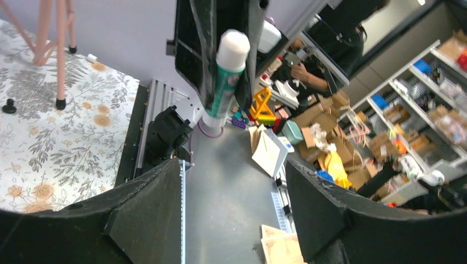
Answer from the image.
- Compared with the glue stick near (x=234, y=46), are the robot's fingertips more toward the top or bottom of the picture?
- The robot's fingertips are closer to the bottom edge than the glue stick near (x=234, y=46).
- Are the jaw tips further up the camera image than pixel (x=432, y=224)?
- Yes.
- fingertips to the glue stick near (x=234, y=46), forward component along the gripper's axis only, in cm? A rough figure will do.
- About 4 cm along the axis.
